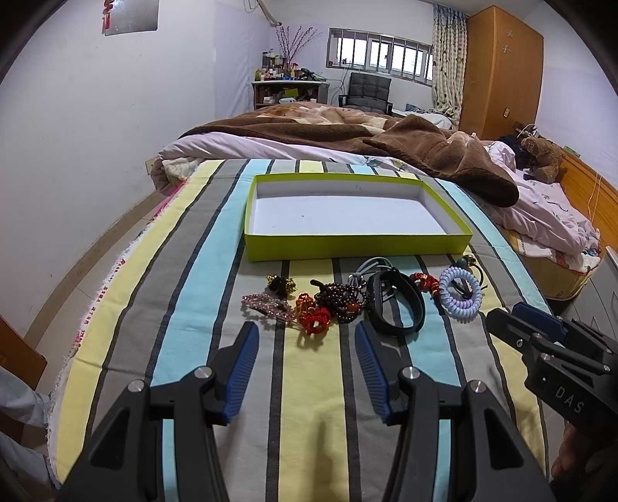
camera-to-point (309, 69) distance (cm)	200.1
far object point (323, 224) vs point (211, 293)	point (323, 224)
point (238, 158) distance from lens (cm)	61.3
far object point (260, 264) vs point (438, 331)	point (260, 264)
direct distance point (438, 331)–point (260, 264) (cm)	18.6
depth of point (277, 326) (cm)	18.9
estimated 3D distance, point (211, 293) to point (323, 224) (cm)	15.7
